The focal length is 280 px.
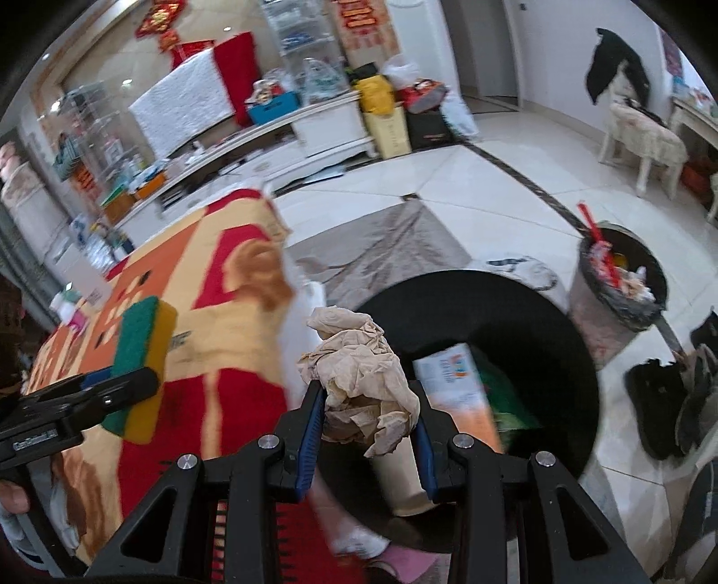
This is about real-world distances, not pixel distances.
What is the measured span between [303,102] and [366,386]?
5.770 feet

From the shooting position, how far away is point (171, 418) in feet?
0.563

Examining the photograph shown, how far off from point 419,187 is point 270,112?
3.217ft

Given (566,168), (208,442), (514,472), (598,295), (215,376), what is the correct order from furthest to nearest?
(566,168) > (598,295) > (215,376) > (208,442) > (514,472)

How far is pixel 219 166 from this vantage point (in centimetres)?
151.4

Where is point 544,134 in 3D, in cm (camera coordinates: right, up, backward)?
(140.7, 141.1, -142.3)

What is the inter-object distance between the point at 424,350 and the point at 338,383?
0.194m

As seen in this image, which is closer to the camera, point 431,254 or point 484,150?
point 431,254

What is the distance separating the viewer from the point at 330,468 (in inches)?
6.36

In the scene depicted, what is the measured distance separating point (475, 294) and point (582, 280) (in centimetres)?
40.2

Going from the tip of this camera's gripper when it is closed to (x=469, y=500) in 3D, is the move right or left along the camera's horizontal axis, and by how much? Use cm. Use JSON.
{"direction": "right", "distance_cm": 2.5}

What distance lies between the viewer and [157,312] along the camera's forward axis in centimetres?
14.3

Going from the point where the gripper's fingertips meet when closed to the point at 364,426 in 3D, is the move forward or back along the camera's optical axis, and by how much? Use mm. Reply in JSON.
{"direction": "back", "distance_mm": 33}

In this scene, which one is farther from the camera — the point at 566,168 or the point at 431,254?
the point at 566,168

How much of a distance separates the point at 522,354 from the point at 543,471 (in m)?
0.176

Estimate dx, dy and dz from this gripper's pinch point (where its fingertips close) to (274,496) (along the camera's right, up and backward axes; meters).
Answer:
(-0.025, -0.013, 0.066)

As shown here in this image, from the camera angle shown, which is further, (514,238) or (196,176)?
(196,176)

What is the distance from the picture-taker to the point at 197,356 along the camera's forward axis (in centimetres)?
20.4

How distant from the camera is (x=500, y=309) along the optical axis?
0.688 feet

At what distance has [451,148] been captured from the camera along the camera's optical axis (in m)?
1.451

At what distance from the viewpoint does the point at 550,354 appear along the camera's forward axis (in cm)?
17.7

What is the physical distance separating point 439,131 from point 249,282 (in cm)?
174.7

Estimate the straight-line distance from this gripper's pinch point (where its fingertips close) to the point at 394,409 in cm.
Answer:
3.6

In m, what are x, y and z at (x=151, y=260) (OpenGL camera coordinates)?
(-0.379, 0.104, -0.385)

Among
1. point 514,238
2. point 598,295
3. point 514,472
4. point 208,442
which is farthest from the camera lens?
point 514,238

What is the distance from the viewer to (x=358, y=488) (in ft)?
0.566

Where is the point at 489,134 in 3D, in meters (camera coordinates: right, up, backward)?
(0.932, 1.333, -1.520)
